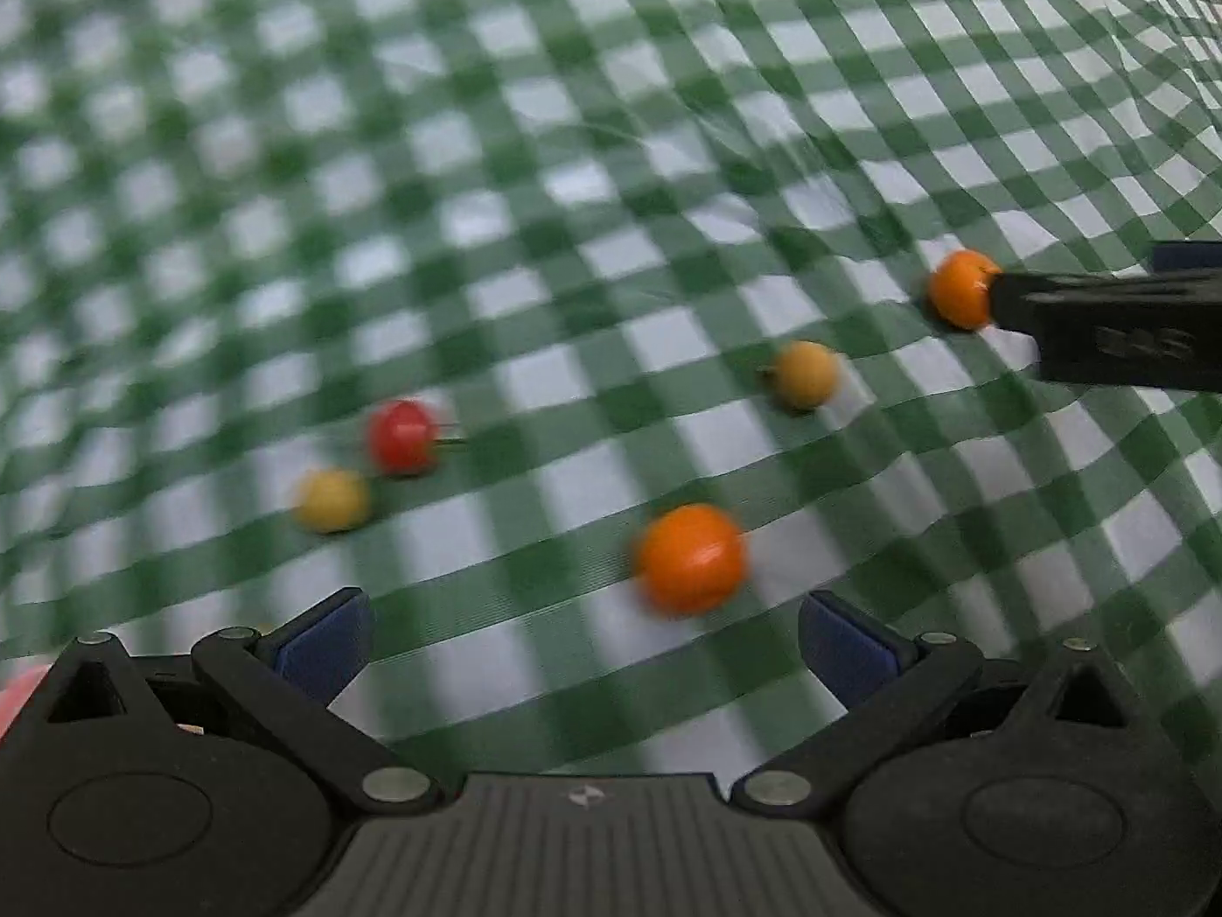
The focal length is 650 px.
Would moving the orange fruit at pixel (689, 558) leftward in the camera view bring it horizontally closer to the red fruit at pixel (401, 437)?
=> yes
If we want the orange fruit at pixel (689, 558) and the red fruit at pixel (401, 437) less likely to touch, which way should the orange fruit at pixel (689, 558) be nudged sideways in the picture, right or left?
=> right
